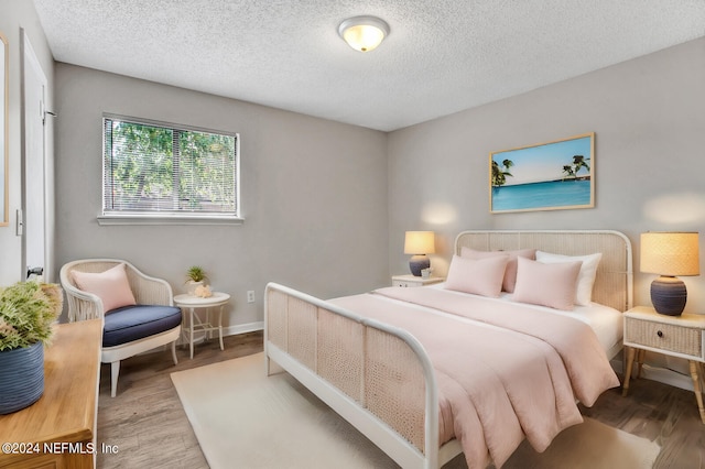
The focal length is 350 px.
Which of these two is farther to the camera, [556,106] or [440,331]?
[556,106]

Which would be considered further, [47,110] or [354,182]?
[354,182]

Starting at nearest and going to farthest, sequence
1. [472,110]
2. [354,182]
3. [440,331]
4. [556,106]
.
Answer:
[440,331]
[556,106]
[472,110]
[354,182]

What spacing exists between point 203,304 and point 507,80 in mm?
3381

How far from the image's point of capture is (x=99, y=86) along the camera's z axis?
3.02 metres

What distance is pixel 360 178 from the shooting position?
4.74 m

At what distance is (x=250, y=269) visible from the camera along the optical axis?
12.5 ft

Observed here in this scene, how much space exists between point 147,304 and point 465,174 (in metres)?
3.48

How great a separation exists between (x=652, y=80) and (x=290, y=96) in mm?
3089

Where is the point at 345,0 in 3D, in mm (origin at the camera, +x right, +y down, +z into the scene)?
(-43, -1396, 2104)

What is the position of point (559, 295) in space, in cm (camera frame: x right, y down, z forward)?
(150, 44, 256)

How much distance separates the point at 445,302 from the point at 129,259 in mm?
2767

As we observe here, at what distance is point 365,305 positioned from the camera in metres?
2.66

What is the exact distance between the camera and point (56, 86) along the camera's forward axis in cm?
285

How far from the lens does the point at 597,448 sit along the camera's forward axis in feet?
6.16

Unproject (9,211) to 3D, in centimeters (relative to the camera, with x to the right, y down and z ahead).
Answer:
(-154, -10, 158)

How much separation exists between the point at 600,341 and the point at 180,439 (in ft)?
8.75

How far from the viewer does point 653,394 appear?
250 cm

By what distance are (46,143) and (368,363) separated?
2.74 metres

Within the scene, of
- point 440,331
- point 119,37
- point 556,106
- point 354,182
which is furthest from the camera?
point 354,182

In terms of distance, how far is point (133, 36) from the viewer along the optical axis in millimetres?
2494

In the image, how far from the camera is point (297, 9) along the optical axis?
218 centimetres

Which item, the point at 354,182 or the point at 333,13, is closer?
the point at 333,13
